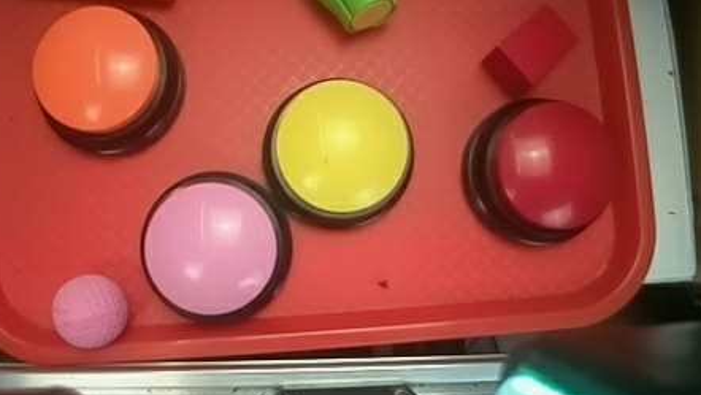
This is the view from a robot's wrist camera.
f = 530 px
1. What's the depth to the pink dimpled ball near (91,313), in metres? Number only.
0.278
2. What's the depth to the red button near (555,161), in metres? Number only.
0.279
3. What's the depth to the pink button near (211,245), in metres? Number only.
0.274
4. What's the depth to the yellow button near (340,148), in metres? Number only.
0.274
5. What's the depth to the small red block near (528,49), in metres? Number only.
0.302
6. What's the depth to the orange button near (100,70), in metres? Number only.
0.275
